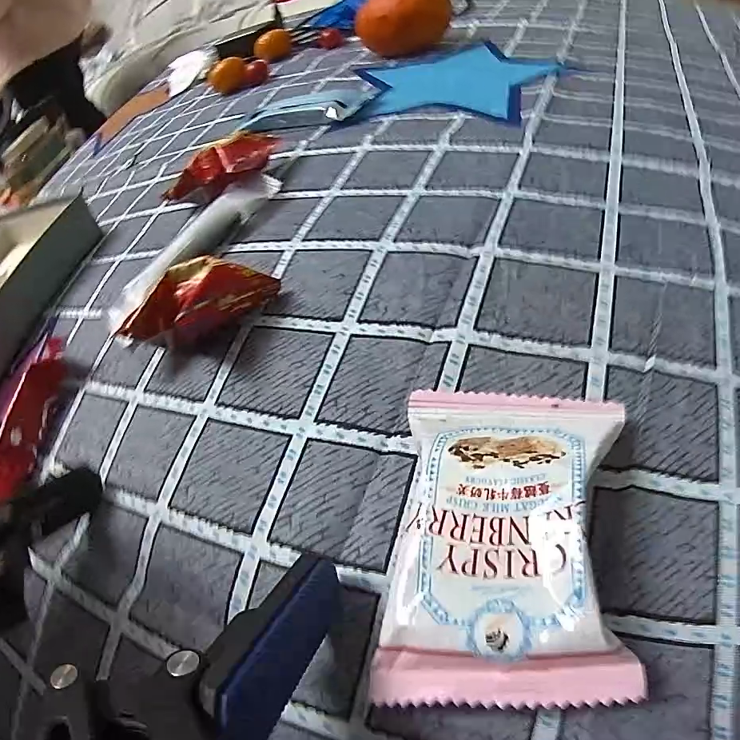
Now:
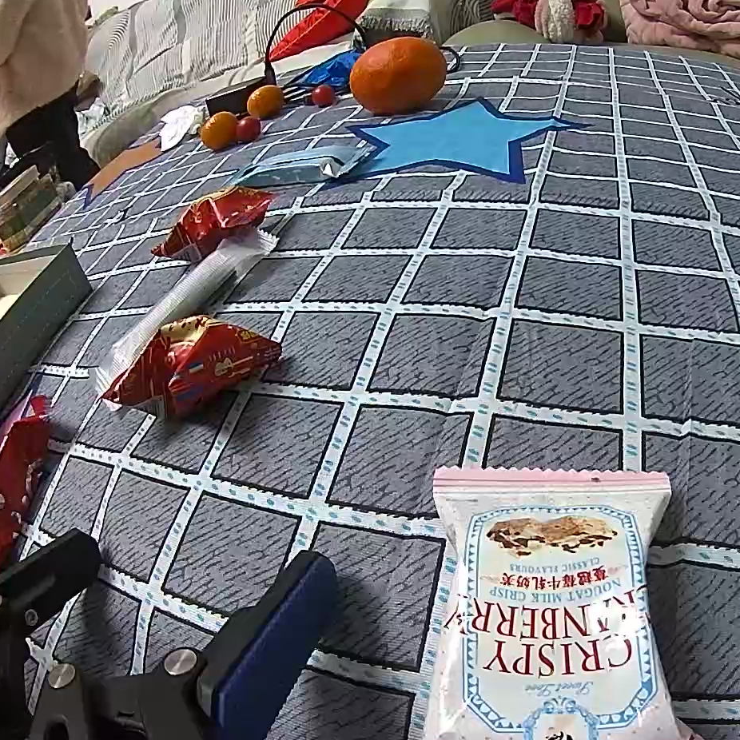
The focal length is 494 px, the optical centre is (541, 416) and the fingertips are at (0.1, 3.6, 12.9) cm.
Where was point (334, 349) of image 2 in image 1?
[329, 284]
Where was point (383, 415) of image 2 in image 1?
[371, 344]
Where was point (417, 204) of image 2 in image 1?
[415, 146]
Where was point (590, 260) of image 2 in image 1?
[575, 202]
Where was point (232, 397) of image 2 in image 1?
[234, 330]
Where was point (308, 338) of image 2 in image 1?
[305, 274]
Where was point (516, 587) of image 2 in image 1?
[469, 497]
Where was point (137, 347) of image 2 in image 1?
[147, 287]
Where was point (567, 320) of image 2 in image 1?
[547, 260]
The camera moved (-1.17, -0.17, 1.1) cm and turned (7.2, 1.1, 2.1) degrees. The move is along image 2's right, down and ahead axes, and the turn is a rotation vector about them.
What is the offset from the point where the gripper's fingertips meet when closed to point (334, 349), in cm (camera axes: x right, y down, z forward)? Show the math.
Same point in image 1: (329, 284)
Lens distortion: too large to triangulate
Depth by eye ≈ 15.6 cm
Right of the camera ≈ -7.0 cm
Down from the camera ≈ -2.3 cm
Offset = (right, down, depth) - fingertips = (-7.0, -2.3, 15.6) - (0.1, 3.6, 12.9) = (-7.1, -5.9, 2.7) cm
If I closed now, would that point be between the fingertips? no
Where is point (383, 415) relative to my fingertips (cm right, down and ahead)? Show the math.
Same point in image 1: (371, 344)
Lens distortion: too large to triangulate
Depth by eye ≈ 14.0 cm
Right of the camera = (x - centre x) · depth / focal length = (383 - 541) · 14.0 / 494 = -4.5 cm
Down from the camera = (y - centre y) · depth / focal length = (415 - 416) · 14.0 / 494 = 0.0 cm
Offset = (right, down, depth) - fingertips = (-4.5, 0.0, 14.0) - (0.1, 3.6, 12.9) = (-4.6, -3.6, 1.1) cm
If I closed now, would that point be between the fingertips? no
